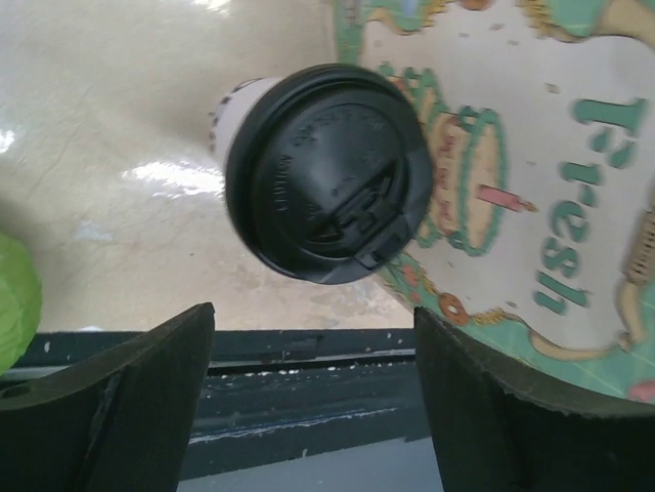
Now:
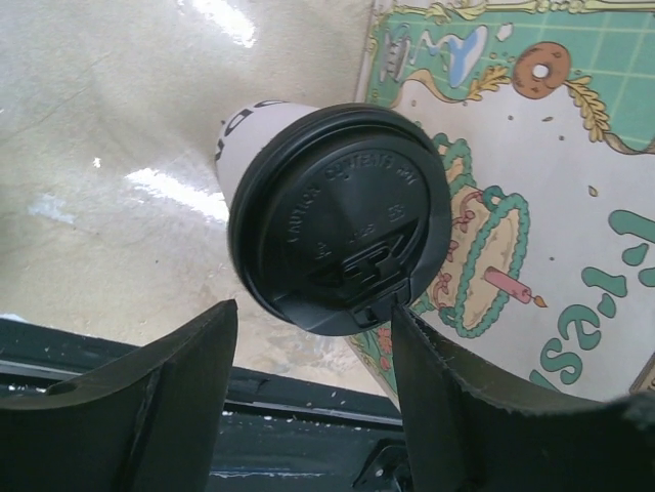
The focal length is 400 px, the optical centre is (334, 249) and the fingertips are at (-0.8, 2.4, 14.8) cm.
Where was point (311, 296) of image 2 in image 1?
[316, 253]
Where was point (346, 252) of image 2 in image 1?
[335, 206]
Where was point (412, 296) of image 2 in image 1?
[412, 230]
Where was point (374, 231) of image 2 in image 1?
[356, 181]
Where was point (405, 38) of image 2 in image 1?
out of view
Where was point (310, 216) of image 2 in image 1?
[291, 184]
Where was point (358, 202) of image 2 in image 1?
[332, 159]
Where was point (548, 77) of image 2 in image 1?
out of view
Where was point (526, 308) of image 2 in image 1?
[520, 215]
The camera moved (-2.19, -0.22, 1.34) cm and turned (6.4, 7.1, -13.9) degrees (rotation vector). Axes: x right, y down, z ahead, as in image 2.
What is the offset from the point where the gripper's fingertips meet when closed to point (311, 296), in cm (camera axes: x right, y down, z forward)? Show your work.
In image 1: (316, 253)
Lens distortion: small
Corrected for the turn = (316, 253) rotated by (-6.4, -7.1, 13.9) degrees = (260, 287)
Shift in x = 260 - 311 = -51 px
Pixels from centre = 260 - 334 = -74 px
Depth = (focal length × move right - pixels from centre × move ahead) / shift = (400 × (-2.19) - (-74) × 1.34) / (-51) = (-876 - (-99.16)) / (-51) = -776.84 / (-51) = 15.2 cm
Right of the camera = (x - centre x) × depth / focal length = (311 - 334) × 15.2 / 400 = -0.9 cm
Down from the camera = (y - centre y) × depth / focal length = (296 - 249) × 15.2 / 400 = 1.8 cm
Offset = (right, down, depth) - fingertips = (-0.9, 1.8, 15.2) - (-0.8, 2.4, 14.8) = (-0.1, -0.6, 0.4) cm
Would closing now pinch that exact spot? maybe
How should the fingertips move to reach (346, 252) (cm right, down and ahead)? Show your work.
In image 1: (335, 206)
Lens distortion: small
Corrected for the turn = (335, 206) rotated by (-6.4, -7.1, 13.9) degrees = (291, 246)
Shift in x = 291 - 346 = -55 px
Pixels from centre = 291 - 334 = -43 px
Depth = (focal length × move right - pixels from centre × move ahead) / shift = (400 × (-2.19) - (-43) × 1.34) / (-55) = (-876 - (-57.62)) / (-55) = -818.38 / (-55) = 14.9 cm
Right of the camera = (x - centre x) × depth / focal length = (346 - 334) × 14.9 / 400 = 0.4 cm
Down from the camera = (y - centre y) × depth / focal length = (252 - 249) × 14.9 / 400 = 0.1 cm
Offset = (right, down, depth) - fingertips = (0.4, 0.1, 14.9) - (-0.8, 2.4, 14.8) = (1.2, -2.3, 0.1) cm
Would closing now pinch that exact spot? no
